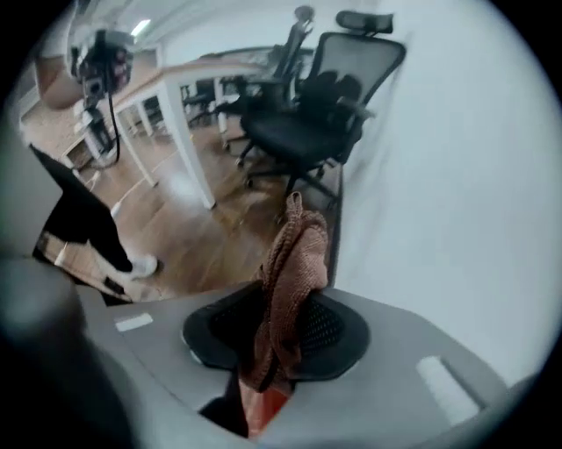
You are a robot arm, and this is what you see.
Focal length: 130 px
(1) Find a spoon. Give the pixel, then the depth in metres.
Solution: No spoon in view, so I can't say.
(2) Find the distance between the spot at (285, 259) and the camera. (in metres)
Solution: Approximately 0.096 m.
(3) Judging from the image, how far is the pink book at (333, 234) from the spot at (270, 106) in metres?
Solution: I can't answer that: there isn't a pink book in the photo.
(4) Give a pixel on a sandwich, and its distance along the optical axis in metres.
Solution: I don't see a sandwich.
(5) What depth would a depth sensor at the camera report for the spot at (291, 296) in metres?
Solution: I'd estimate 0.084 m.
